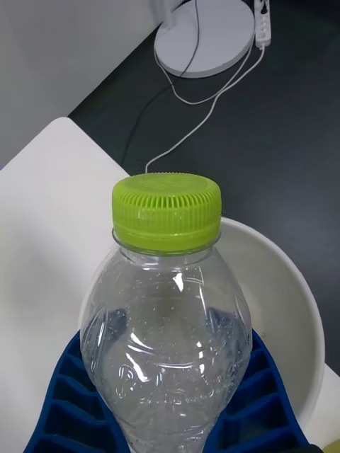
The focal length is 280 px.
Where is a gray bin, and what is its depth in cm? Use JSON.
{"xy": [301, 340], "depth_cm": 23.4}
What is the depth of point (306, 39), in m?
1.445
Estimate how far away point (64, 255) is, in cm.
55.3
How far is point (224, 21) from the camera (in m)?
1.557
